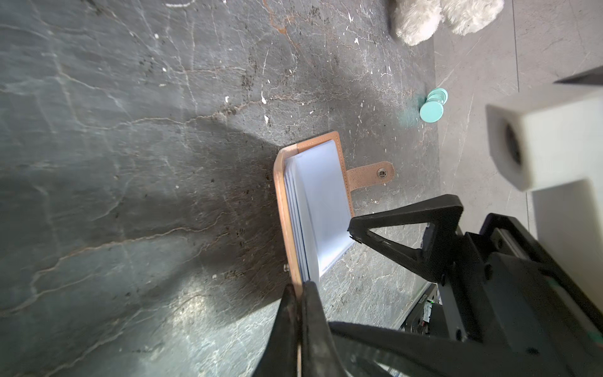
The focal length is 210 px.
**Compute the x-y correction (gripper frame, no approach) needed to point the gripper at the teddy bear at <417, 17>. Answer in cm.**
Right: 17.4 centimetres; up: 14.6 centimetres.

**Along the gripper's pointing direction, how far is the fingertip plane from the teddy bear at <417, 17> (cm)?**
Approx. 30.8 centimetres.

